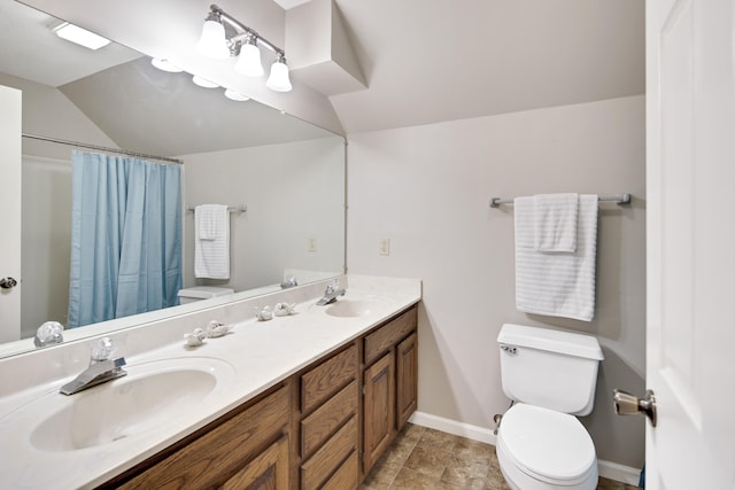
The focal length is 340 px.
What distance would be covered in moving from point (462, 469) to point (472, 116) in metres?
1.94

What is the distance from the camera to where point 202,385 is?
1.07 meters

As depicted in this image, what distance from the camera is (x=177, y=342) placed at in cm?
131

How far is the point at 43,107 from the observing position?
1005 millimetres

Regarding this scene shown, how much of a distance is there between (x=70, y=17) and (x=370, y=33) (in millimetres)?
1218

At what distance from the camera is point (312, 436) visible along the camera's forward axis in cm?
120

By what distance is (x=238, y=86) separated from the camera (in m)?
1.60

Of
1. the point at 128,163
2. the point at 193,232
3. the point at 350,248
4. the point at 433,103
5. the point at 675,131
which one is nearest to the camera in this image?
the point at 675,131

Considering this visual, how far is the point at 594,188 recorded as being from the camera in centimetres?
174

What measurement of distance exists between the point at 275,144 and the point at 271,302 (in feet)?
2.91

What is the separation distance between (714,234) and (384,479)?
1794 mm

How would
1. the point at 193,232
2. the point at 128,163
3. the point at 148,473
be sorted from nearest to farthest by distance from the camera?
the point at 148,473 < the point at 128,163 < the point at 193,232

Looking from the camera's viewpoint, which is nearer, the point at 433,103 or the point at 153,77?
the point at 153,77

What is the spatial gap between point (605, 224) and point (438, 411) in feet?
4.75

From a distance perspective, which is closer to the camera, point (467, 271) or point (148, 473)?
point (148, 473)

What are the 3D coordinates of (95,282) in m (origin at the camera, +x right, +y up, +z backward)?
(-0.92, -0.13, -1.16)

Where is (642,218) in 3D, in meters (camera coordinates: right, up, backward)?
(1.32, 0.13, -1.64)

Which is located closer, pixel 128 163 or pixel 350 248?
pixel 128 163

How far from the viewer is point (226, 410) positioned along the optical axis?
84 cm

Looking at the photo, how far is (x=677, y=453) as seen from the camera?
22.1 inches

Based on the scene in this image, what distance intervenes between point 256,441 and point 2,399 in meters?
0.65

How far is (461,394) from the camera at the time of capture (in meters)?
2.09

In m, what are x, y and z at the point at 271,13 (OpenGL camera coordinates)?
(-0.48, 1.15, -1.70)
